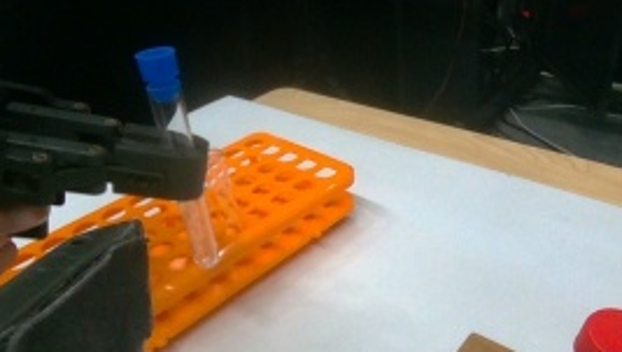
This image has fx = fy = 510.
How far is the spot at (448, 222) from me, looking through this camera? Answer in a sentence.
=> The depth of the spot at (448, 222) is 39.8 centimetres.
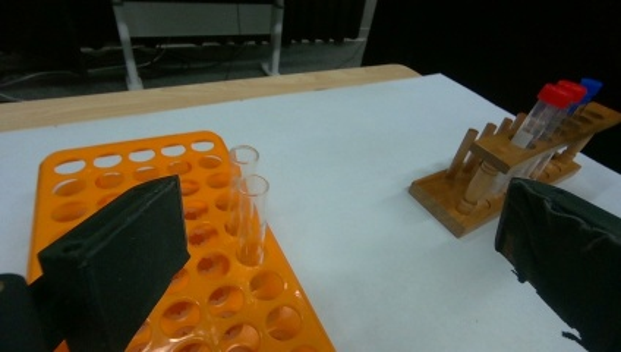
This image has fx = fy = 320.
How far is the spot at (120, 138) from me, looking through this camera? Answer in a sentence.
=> The depth of the spot at (120, 138) is 31.7 centimetres.
